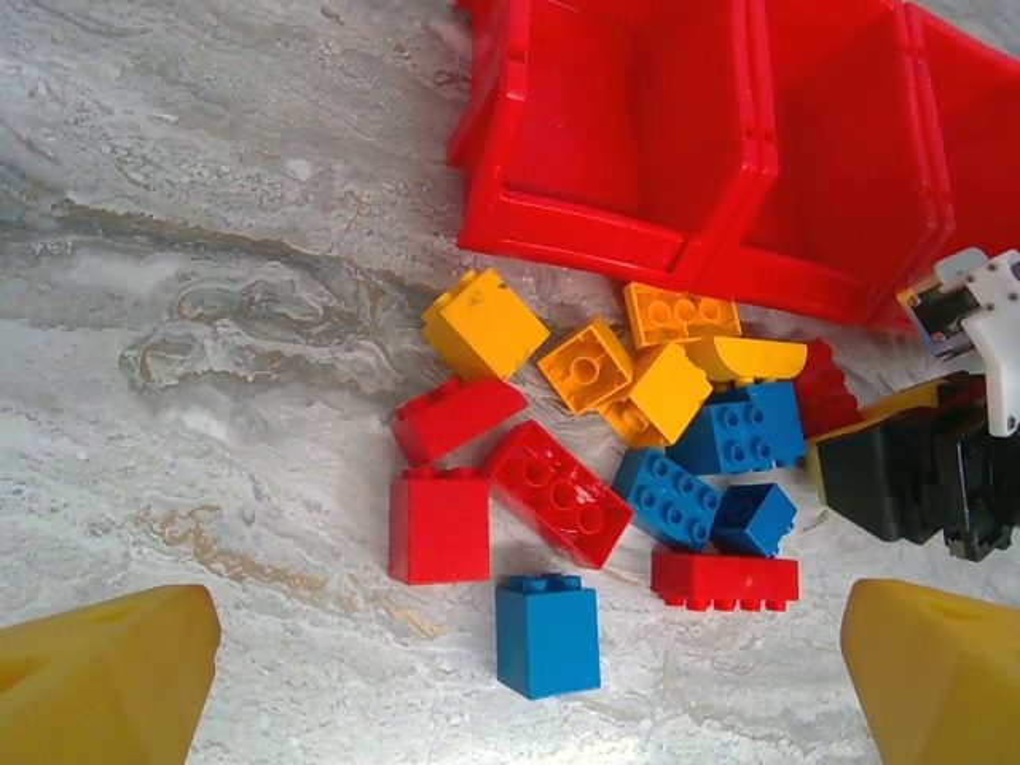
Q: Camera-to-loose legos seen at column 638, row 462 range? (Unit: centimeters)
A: 29 cm.
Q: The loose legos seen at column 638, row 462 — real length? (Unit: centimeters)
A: 5 cm.
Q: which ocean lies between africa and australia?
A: the indian ocean lies between them.
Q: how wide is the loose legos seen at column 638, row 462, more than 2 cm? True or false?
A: True.
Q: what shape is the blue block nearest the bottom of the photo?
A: it's a boxy, rectangular block with round studs on one end.
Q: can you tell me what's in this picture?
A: a bunch of red, yellow and blue toy bricks are scattered on a grey and white marbled surface next to some red bins, with an open yellow gripper in front and part of another gripper-like device on the right.
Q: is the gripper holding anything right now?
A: no, the yellow fingers at the bottom corners are open with nothing held between them.
